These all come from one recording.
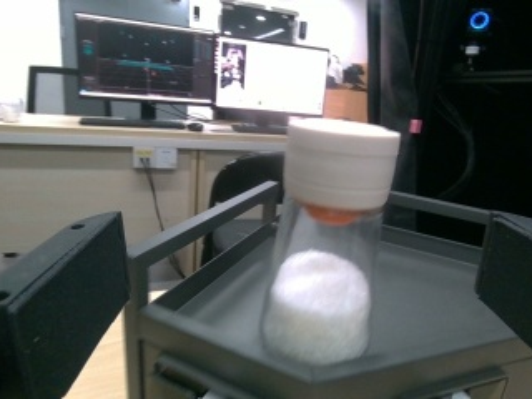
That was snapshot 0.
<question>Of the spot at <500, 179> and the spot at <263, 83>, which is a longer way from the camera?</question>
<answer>spot at <263, 83></answer>
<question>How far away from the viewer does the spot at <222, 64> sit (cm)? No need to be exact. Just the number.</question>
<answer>176</answer>
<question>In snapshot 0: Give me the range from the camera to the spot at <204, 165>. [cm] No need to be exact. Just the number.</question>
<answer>155</answer>
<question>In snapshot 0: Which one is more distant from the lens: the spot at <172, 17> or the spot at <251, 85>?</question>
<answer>spot at <172, 17></answer>
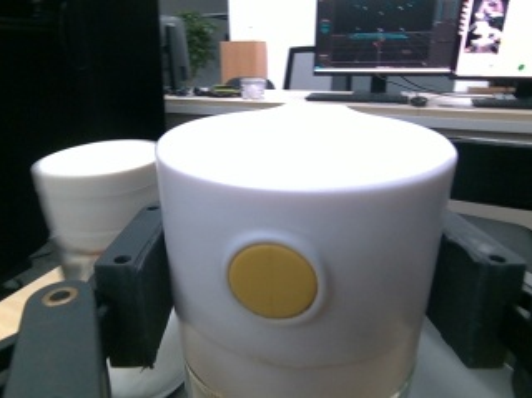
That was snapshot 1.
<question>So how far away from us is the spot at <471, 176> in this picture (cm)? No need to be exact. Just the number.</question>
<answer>85</answer>
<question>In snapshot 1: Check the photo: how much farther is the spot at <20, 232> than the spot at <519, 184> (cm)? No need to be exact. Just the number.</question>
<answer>59</answer>
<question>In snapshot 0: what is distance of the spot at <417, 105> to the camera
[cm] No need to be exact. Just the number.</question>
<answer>146</answer>
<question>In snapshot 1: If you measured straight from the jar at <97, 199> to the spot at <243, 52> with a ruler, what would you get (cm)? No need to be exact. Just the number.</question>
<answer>391</answer>
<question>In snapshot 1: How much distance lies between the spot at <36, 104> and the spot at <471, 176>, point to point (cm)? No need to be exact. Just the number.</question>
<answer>153</answer>
